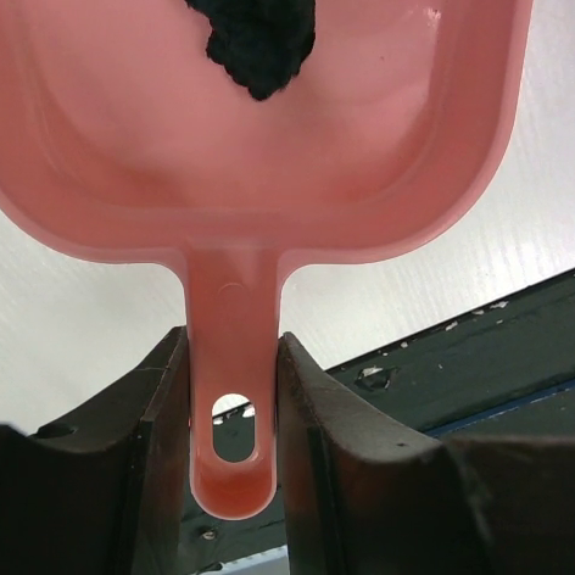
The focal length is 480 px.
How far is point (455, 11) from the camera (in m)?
0.128
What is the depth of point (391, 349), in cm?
22.8
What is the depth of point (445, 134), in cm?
13.3
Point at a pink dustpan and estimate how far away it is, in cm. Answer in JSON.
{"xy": [113, 141], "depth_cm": 14.8}
